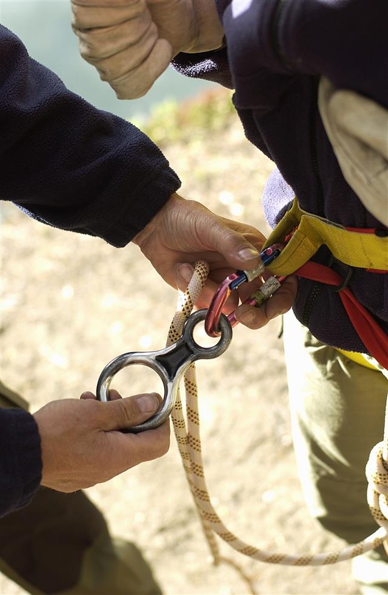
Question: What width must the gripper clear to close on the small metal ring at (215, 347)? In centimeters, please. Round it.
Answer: Just about 5 cm.

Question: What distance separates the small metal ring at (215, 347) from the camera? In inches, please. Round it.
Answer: That's 38 in.

